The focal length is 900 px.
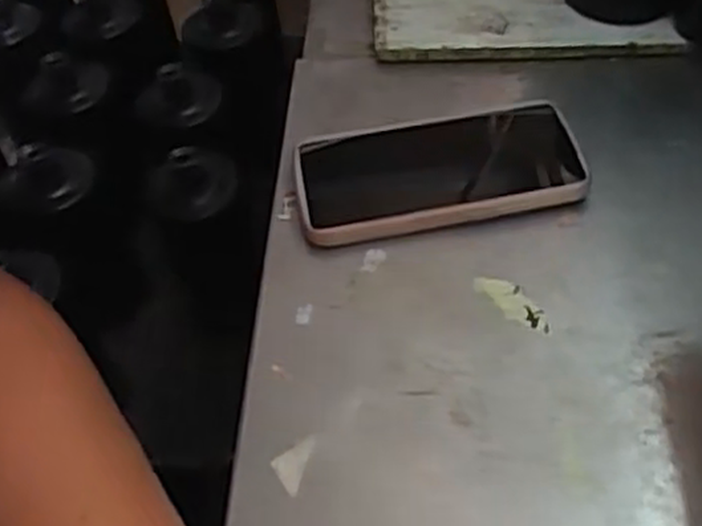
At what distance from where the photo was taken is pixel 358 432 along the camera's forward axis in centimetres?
42.5

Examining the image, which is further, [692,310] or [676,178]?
[676,178]

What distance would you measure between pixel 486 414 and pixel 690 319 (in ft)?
0.386

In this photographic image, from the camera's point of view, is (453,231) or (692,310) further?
(453,231)

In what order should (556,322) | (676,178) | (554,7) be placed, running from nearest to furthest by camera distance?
(556,322)
(676,178)
(554,7)

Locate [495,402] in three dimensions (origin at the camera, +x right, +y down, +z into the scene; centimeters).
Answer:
(7.0, 6.6, 43.1)

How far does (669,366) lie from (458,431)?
11.0 cm

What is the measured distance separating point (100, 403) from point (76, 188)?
1.447 ft

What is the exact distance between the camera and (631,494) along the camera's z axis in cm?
39.5

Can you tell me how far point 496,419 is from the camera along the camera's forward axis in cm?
42.5

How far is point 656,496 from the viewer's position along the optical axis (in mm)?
393

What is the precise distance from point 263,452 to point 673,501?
0.183 m

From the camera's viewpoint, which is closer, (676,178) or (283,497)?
(283,497)

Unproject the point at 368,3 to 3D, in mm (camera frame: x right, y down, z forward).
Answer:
(12, -183, 620)

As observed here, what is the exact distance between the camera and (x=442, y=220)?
491 mm

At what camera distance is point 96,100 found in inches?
32.28

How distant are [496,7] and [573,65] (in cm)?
6.9

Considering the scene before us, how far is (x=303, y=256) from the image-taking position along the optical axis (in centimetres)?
49.7

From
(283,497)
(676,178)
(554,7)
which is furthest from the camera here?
(554,7)

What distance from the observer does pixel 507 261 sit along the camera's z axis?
0.479 m

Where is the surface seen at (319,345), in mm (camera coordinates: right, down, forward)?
(-15, 40, 459)

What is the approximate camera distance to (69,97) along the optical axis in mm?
820

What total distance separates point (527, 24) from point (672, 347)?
25.7cm
